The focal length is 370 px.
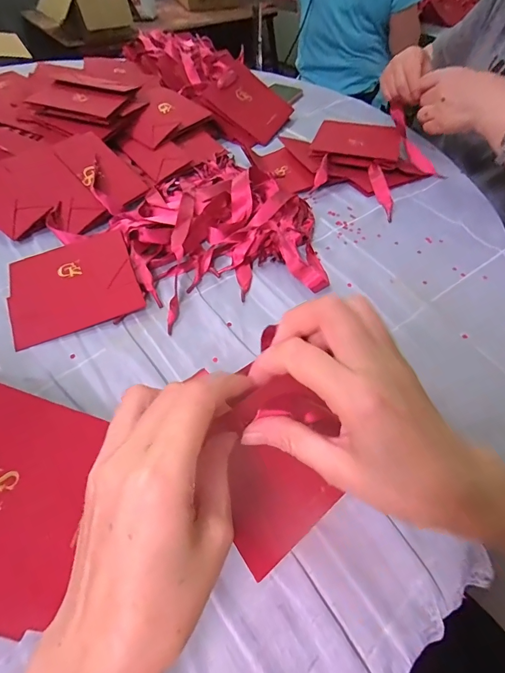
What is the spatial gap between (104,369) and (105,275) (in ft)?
0.42

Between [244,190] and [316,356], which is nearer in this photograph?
[316,356]

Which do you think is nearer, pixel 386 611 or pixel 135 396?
pixel 135 396

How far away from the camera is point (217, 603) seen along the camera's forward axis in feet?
0.82

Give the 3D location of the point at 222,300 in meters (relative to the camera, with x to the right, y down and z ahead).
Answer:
(-0.035, -0.042, 0.436)

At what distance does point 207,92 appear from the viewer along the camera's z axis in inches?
26.46

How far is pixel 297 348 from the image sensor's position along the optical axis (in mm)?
189

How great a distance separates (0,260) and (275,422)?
45.2 cm

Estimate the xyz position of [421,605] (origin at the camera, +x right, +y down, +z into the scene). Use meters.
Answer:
(0.114, 0.181, 0.251)

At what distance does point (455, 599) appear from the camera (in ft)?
0.83

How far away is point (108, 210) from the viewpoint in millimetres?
520

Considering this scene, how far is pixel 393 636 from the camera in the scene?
242 millimetres

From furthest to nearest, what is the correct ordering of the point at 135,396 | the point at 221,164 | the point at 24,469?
the point at 221,164
the point at 24,469
the point at 135,396

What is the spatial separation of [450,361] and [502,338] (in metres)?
0.07

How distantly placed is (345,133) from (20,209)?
514mm

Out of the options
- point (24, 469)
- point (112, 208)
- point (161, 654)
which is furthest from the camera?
point (112, 208)

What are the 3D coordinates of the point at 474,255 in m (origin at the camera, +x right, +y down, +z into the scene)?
(0.286, -0.104, 0.480)

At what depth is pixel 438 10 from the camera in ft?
4.61

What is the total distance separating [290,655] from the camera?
0.23 meters

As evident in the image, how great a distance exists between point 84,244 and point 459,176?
1.885ft

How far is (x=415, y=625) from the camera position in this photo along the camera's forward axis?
245 millimetres

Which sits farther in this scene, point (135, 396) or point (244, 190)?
point (244, 190)

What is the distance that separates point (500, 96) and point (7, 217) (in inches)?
26.04
